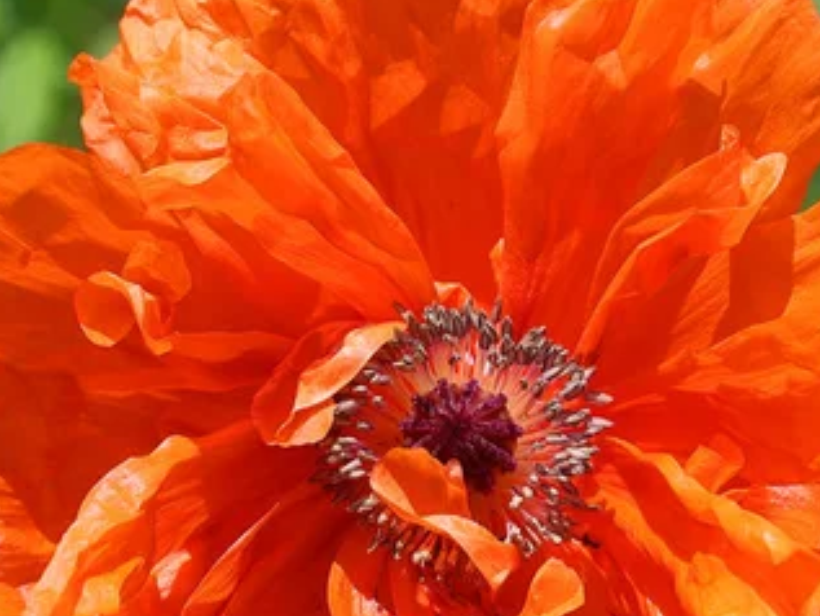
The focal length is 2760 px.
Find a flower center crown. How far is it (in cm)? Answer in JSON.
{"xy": [469, 425], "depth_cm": 28.4}
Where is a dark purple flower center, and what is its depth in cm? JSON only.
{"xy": [464, 430], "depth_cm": 28.4}
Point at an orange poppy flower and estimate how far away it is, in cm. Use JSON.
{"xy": [443, 477], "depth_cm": 26.4}
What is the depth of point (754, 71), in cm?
26.7
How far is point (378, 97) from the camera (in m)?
0.273
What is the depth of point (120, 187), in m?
0.261
